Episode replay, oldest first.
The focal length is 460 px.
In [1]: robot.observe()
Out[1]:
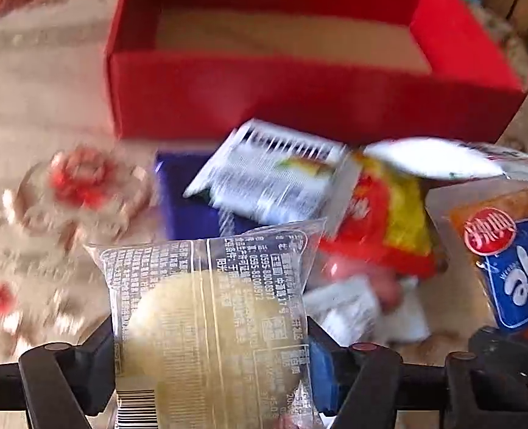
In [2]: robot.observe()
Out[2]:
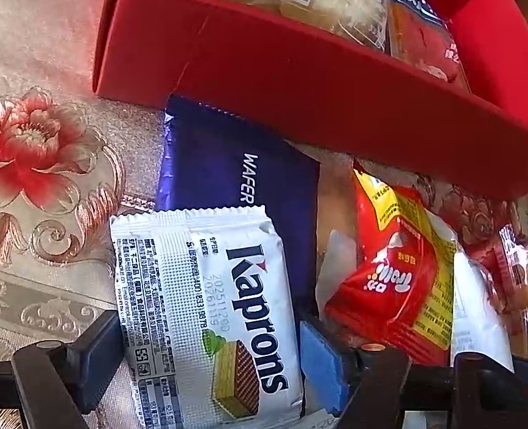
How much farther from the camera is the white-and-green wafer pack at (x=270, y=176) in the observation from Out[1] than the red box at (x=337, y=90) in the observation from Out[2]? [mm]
54 millimeters.
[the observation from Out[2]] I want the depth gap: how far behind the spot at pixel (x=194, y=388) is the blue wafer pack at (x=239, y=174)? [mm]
~57 millimeters.
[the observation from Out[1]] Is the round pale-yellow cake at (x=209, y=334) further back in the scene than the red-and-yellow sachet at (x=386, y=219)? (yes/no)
No.
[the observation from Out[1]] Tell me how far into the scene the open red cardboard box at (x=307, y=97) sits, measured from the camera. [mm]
~275 millimeters.
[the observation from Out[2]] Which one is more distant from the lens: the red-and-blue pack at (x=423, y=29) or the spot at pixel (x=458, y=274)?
The red-and-blue pack at (x=423, y=29).
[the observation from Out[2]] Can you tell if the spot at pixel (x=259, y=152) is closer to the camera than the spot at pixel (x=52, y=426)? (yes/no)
No.
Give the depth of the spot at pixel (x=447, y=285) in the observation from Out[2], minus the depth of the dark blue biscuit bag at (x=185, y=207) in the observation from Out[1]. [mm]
-50 millimeters.
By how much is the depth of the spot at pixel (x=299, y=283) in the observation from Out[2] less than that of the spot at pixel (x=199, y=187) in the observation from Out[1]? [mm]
64 millimeters.
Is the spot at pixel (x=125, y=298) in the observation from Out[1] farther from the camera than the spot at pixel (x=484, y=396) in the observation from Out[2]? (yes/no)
Yes.
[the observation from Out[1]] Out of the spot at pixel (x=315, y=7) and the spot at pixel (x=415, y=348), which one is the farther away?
The spot at pixel (x=315, y=7).
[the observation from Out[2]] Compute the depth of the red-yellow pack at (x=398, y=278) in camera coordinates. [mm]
~185 millimeters.
